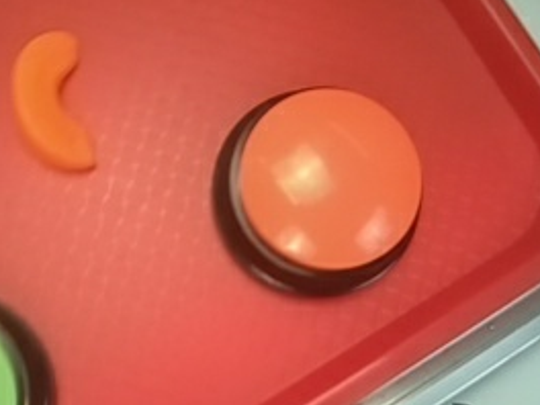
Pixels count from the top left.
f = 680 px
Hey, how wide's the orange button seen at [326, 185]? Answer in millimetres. Roughly 69 millimetres
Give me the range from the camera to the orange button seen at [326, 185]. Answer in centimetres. Roughly 25.0 centimetres
